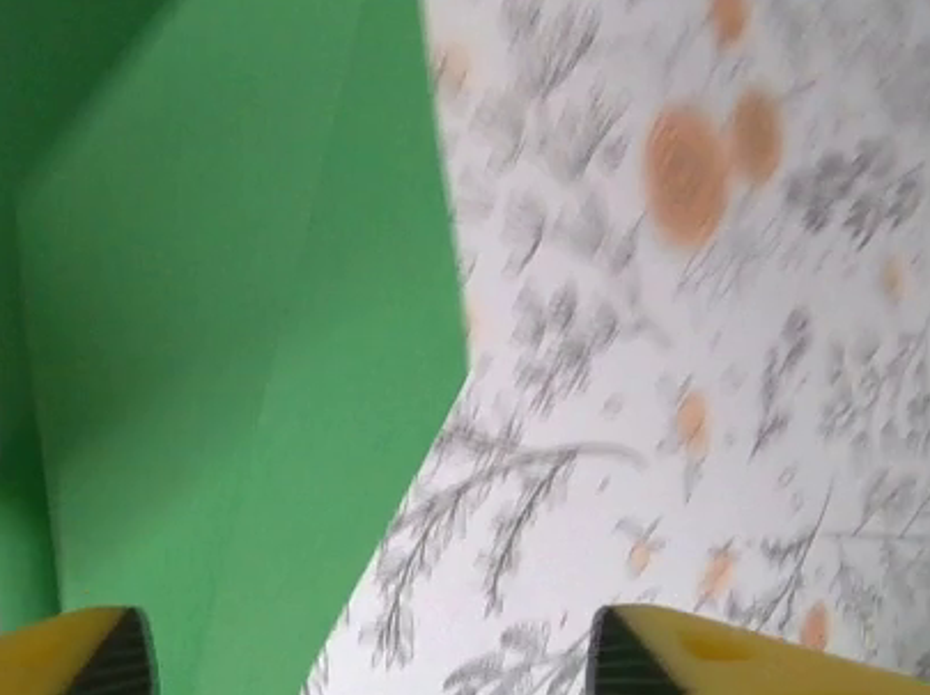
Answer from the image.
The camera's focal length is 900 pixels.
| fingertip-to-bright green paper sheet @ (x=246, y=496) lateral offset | Left: 21 mm. |
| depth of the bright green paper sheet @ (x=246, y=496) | 157 mm. |
